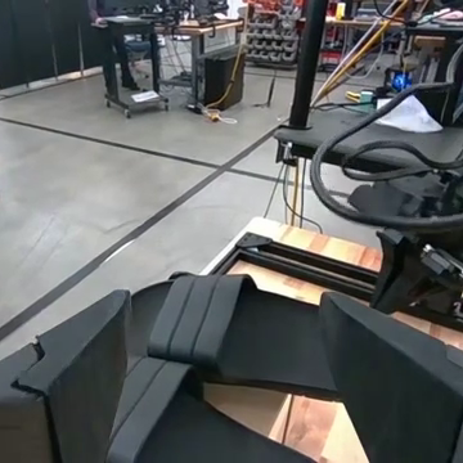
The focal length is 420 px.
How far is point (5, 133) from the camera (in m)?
4.122
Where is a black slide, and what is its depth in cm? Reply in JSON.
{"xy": [224, 327], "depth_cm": 37.2}
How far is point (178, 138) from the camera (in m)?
3.870
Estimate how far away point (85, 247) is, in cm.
241.0
